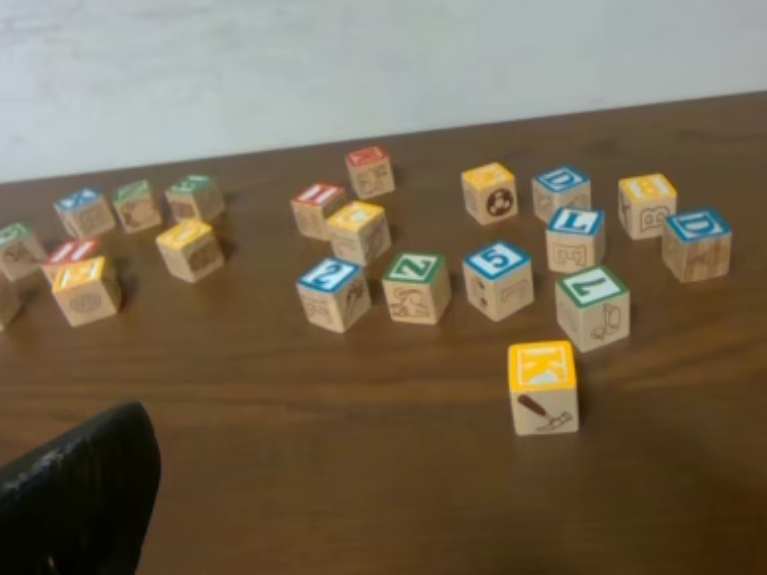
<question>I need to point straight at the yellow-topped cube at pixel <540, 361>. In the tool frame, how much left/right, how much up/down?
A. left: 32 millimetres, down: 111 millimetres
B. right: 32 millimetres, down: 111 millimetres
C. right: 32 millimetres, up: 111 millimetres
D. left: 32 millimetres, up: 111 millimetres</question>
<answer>B</answer>
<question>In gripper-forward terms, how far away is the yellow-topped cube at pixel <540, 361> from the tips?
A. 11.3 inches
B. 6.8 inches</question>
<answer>B</answer>
